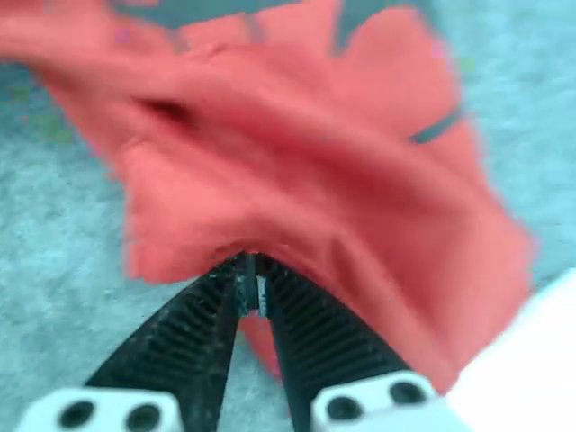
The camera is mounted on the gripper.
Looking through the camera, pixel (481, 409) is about 0.197 m away.
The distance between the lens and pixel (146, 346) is 0.091 m.
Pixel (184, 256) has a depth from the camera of 0.132 m.
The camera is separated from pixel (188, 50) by 0.119 m.
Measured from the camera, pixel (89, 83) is 0.111 m away.
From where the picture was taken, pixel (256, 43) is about 0.125 m away.
